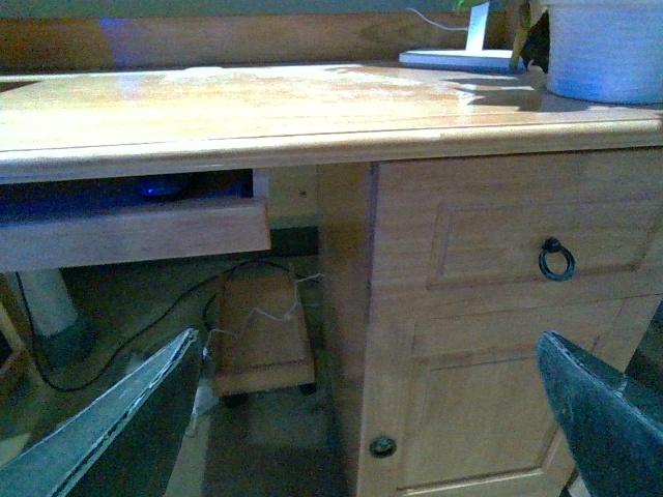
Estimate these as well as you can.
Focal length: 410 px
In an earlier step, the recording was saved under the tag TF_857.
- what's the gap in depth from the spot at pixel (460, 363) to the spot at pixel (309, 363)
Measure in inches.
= 23.3
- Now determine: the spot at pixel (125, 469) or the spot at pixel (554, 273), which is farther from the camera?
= spot at pixel (554, 273)
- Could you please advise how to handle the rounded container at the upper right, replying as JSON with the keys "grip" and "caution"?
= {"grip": "Hold it gently and evenly from both sides", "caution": "Keep it upright and avoid knocking the items beside it"}
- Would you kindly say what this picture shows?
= A wooden desk with an open drawer on the left and a ring-handled drawer above a door on the right, with cables below and gripper fingers in the foreground.
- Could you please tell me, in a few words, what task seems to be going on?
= Possibly opening or closing a drawer.
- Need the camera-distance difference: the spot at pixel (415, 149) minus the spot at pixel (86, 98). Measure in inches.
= -6.2
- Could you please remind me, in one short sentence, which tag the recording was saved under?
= The recording was saved under the tag TF_857.
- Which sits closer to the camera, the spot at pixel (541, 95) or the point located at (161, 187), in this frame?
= point located at (161, 187)
